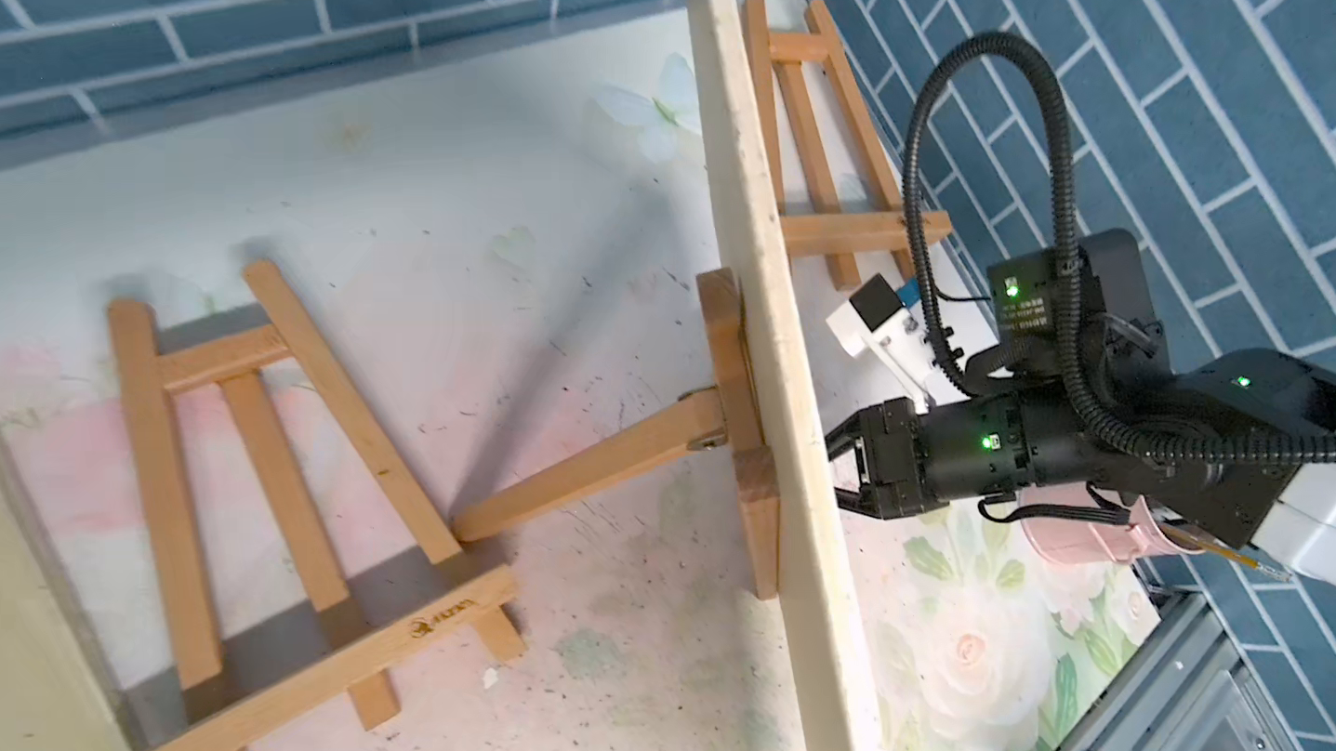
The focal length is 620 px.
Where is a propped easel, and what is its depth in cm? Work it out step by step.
Position in the image: (231, 718)
Edge pixels: (109, 307), (333, 695)
Apparent span = sqrt((333 - 109)**2 + (695 - 307)**2) = 448 px
Real span ~ 24.1 cm
Depth = focal length * real span / apparent span = 620 * 24.1 / 448 = 33.4 cm
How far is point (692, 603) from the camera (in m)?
0.457
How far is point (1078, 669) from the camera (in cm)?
56.5
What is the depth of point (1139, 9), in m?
0.491
